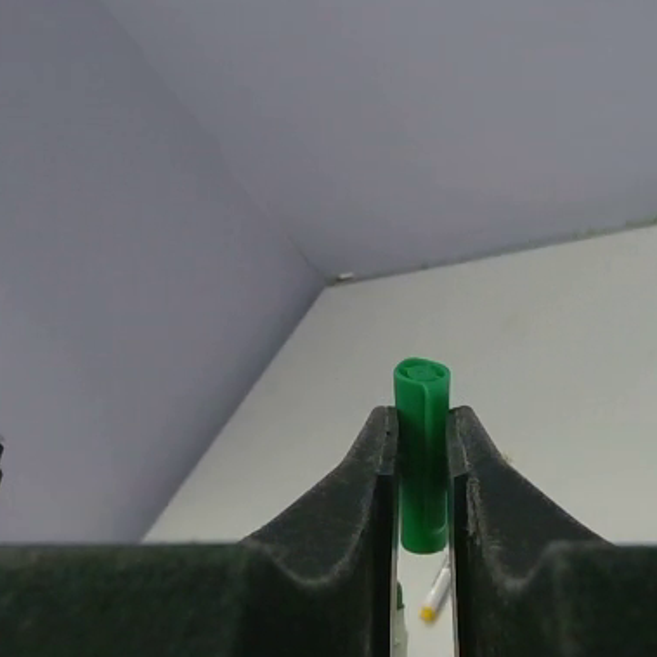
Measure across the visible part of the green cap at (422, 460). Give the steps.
Actual size ≈ 4.2 cm
Opposite edges: (422, 359), (422, 553)
Apparent size = 553 - 359 = 194 px
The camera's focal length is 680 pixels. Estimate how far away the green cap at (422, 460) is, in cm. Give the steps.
Depth = focal length · actual size / apparent size = 680 · 4.2 / 194 = 14.7 cm
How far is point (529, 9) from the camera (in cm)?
59.4
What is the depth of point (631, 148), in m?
0.651
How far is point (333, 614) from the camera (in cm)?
5.2
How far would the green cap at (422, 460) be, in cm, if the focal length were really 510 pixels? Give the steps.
Depth = focal length · actual size / apparent size = 510 · 4.2 / 194 = 11.0 cm
